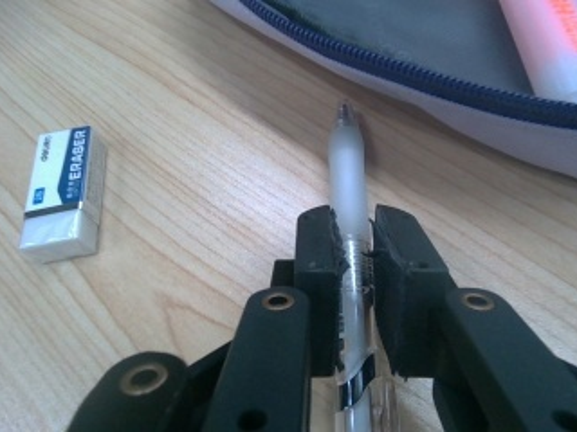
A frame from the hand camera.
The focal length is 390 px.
Q: Looking at this photo, what's the depth of the white eraser near [64, 191]?
A: 4.9in.
Q: Please verify whether the lens is less than 2.7in from the spot at pixel [523, 58]. Answer yes or no.
A: No.
Q: Is the spot at pixel [251, 409] located more distant from the camera compared to the spot at pixel [231, 263]? Answer yes or no.
A: No.
Q: So how far away from us is the spot at pixel [435, 173] in this picture?
A: 4.9in.
